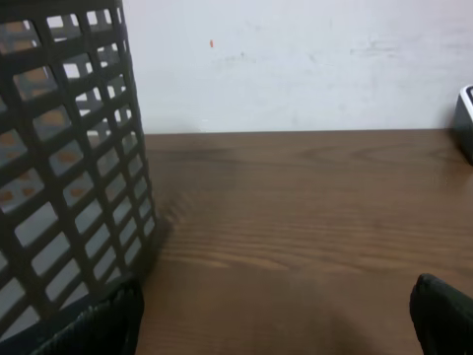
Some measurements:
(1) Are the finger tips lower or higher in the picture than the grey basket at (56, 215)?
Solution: lower
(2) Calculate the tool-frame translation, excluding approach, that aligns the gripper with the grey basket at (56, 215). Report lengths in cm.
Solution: 12.7 centimetres to the left, 3.0 centimetres down
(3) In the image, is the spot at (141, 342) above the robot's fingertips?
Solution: no
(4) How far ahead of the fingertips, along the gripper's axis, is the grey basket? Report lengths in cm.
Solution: 8.8 centimetres
